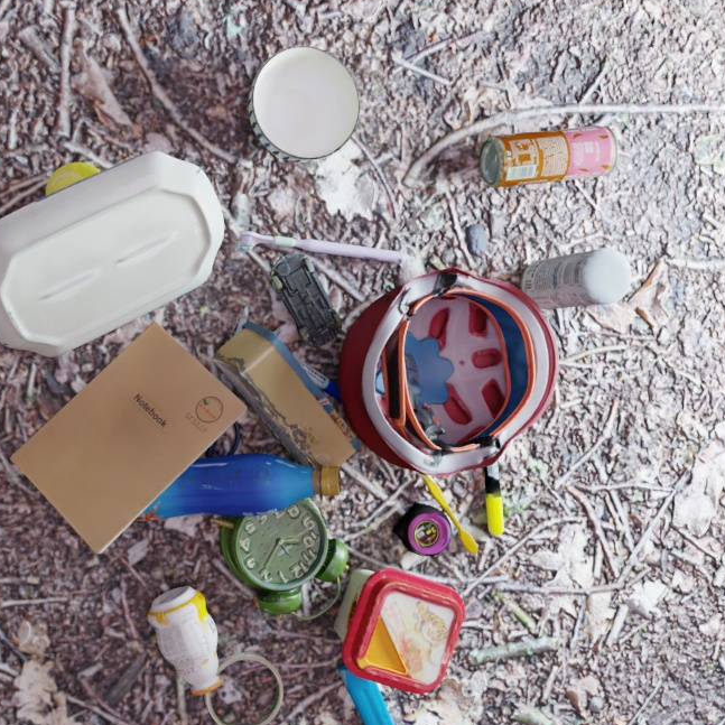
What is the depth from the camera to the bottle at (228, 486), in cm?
104.3
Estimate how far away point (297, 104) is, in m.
1.049
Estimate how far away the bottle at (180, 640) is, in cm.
107.7
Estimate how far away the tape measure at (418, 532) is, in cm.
114.9
